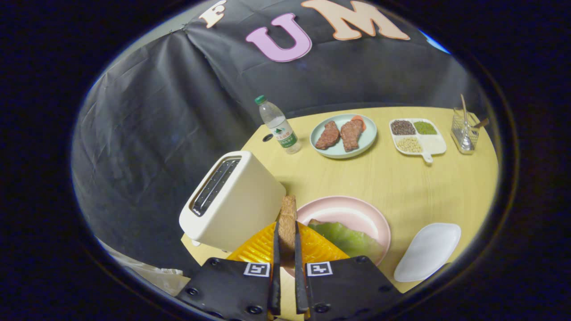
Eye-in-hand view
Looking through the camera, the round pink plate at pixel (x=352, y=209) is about 24.7 cm away.
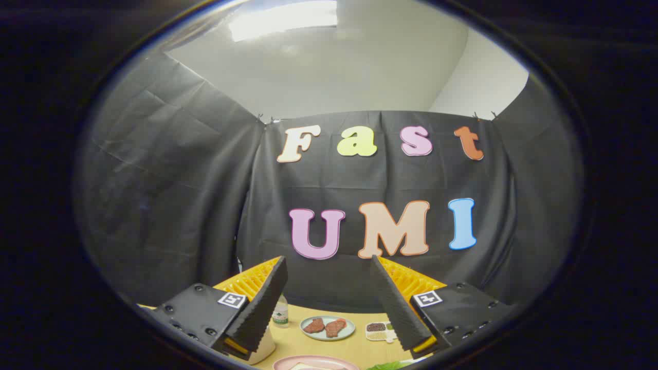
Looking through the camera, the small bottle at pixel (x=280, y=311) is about 40.8 cm away.
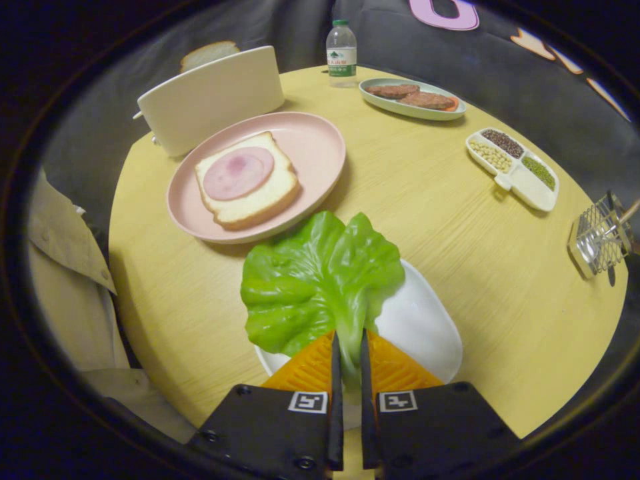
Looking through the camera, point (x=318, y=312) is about 14.1 cm away.
